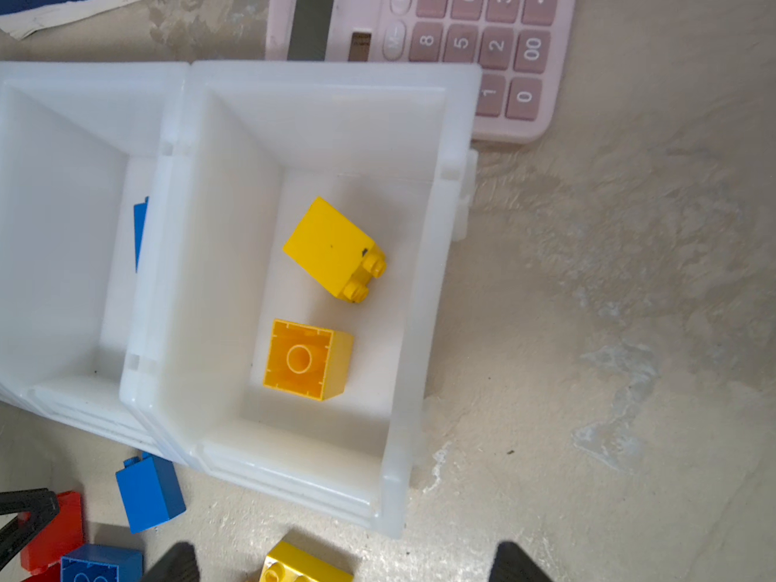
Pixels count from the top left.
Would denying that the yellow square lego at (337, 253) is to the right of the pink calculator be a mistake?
no
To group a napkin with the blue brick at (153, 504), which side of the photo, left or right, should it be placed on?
left
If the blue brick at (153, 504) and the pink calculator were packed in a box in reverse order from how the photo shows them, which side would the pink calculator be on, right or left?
left
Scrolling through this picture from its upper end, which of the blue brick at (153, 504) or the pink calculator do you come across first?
the pink calculator
